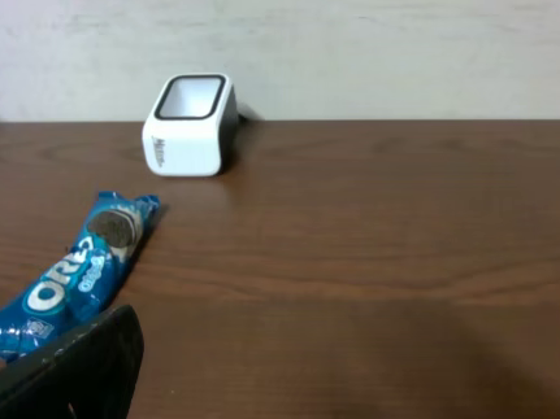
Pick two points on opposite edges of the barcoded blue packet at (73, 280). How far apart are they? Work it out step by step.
Actual size ≈ 17.5 cm
Endpoints: (3, 357), (152, 196)
Apparent size = √((152 - 3)² + (357 - 196)²) = 219 px
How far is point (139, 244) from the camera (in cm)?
38.2
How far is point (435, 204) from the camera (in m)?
0.42
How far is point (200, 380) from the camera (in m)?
0.26
